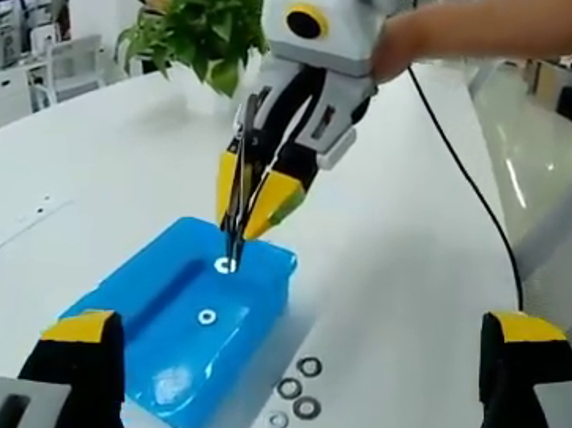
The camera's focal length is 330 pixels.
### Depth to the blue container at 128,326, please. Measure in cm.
Close to 25.5 centimeters.

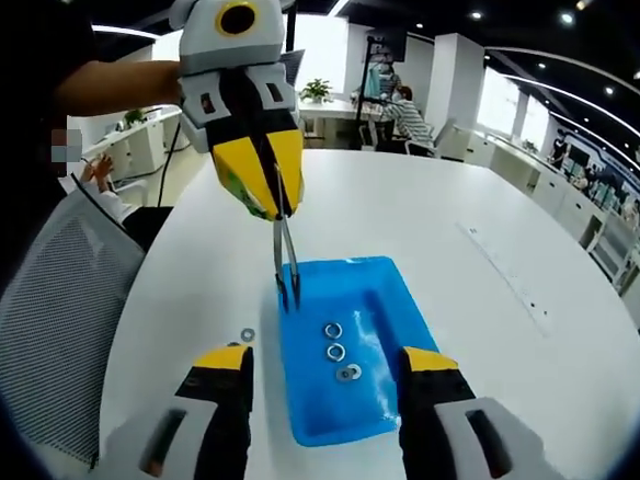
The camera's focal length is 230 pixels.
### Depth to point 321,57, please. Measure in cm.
Close to 311.3 centimeters.

